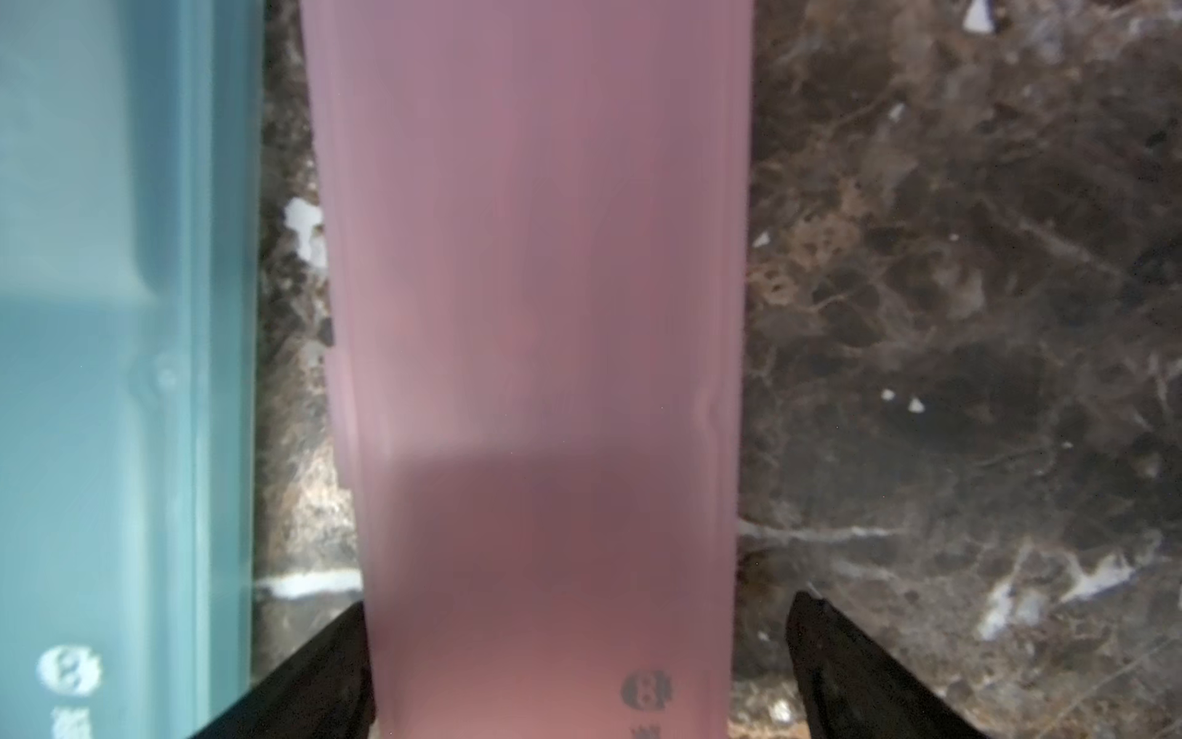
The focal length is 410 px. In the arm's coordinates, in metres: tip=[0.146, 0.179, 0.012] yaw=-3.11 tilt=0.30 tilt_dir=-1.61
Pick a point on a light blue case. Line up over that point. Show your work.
Light blue case: at (129, 80)
Where the gripper would land: (587, 591)
Error right in the picture ≈ -0.089 m
Error up in the picture ≈ 0.104 m
Picture right, in the arm's axes = (cos(yaw), sin(yaw)) = (cos(-3.11), sin(-3.11)) = (-1.000, -0.032)
Picture up, in the arm's axes = (-sin(yaw), cos(yaw)) = (0.032, -1.000)
Move = error right * picture right + error up * picture up = -0.089 * (-1.000, -0.032) + 0.104 * (0.032, -1.000) = (0.092, -0.101) m
Target = tip + move = (0.146, 0.179) + (0.092, -0.101) = (0.238, 0.078) m
Length of the move = sqrt(0.092^2 + (-0.101)^2) = 0.137 m
Lined up to begin with (within 0.02 m)? 0.137 >= 0.02, so no
